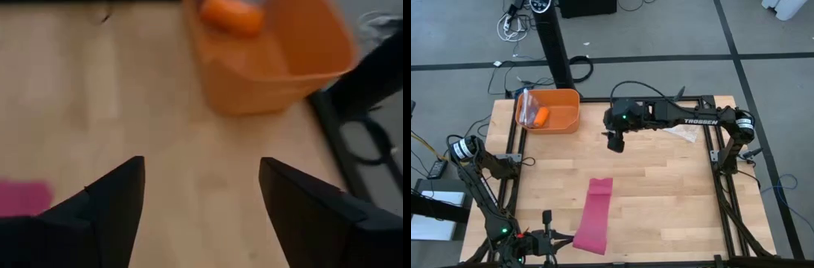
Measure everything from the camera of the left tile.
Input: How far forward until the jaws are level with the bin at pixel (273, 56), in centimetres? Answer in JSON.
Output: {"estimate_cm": 36.9}
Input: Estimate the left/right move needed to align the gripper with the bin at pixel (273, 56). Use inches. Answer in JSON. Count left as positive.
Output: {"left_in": -6.0}
